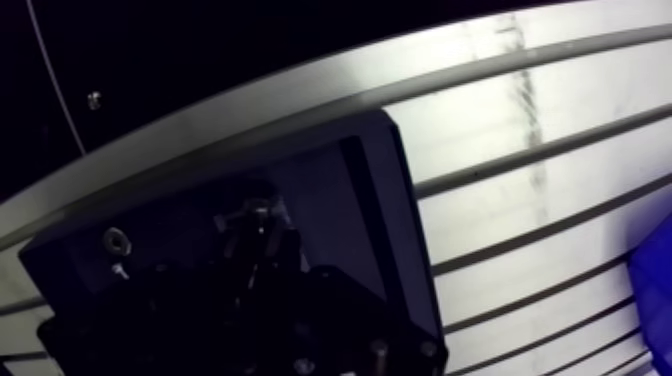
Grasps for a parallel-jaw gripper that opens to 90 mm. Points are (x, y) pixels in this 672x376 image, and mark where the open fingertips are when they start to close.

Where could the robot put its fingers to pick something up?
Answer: [[160, 156], [181, 209]]

